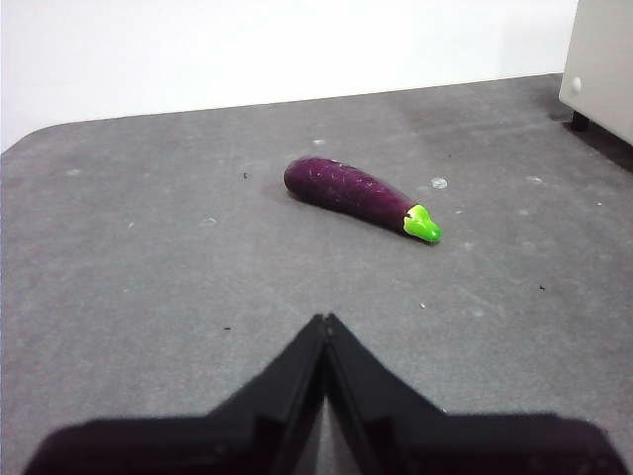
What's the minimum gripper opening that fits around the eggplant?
Maybe 3.9 cm.

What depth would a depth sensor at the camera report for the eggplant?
Roughly 38.8 cm from the viewpoint.

